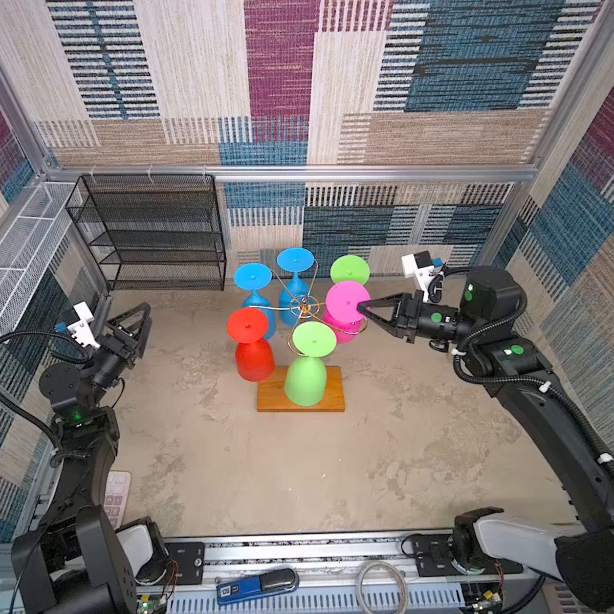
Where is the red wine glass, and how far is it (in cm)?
(248, 327), 70.2 cm
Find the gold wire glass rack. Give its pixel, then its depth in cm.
(305, 305), 73.5 cm
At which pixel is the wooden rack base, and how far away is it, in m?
(269, 391), 0.969 m
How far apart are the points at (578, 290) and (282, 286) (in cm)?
65.3
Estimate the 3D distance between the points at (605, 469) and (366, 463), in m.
0.50
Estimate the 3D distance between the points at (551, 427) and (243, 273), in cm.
54.7
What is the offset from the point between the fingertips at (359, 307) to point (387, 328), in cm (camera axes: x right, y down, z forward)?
3.8, 3.5, -3.4
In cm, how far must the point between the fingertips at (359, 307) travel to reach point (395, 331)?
7.9
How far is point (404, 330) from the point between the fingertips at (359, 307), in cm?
9.5
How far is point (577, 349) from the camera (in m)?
0.85
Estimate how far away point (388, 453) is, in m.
0.89
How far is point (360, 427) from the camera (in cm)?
92.6
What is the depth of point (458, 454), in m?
0.88
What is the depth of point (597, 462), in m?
0.43
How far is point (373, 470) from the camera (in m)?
0.86
